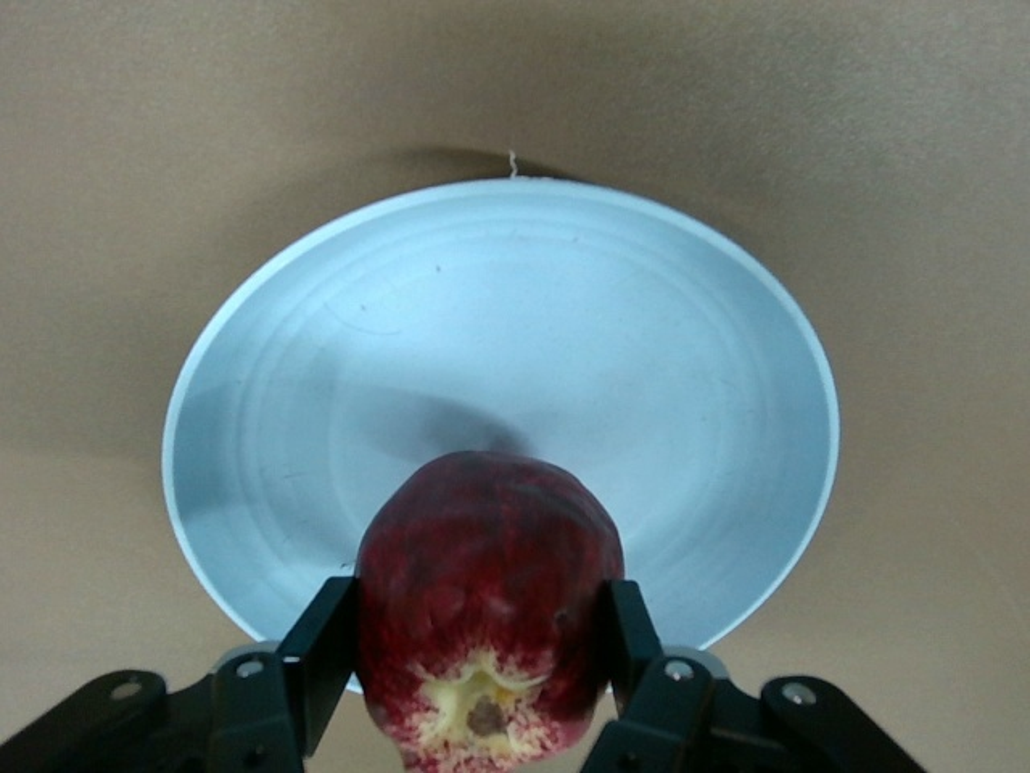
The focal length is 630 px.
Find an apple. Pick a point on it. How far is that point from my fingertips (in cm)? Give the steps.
Where the fingertips would meet: pixel (481, 629), depth ≈ 16.4 cm
Apple: pixel (488, 556), depth ≈ 12.6 cm
Forward = object depth − fingertip depth = 12.6 − 16.4 = -3.8 cm
Right of the fingertips ≈ 0.4 cm
Down from the fingertips ≈ -2.9 cm
Total distance = √(forward² + right² + down²) = √((-3.8)² + 0.4² + (-2.9)²) = 4.8 cm
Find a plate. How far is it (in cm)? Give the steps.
Location: (573, 326)
Opposite edges: (170, 403), (838, 418)
Span in the image = √((838 − 170)² + (418 − 403)²) = 668 px
Physical span ≈ 18.2 cm
Distance = focal length × physical span / span in the image = 630 × 18.2 / 668 = 17.2 cm
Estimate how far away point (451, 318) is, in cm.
17.9
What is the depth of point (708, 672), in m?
0.112
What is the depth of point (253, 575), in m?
0.204
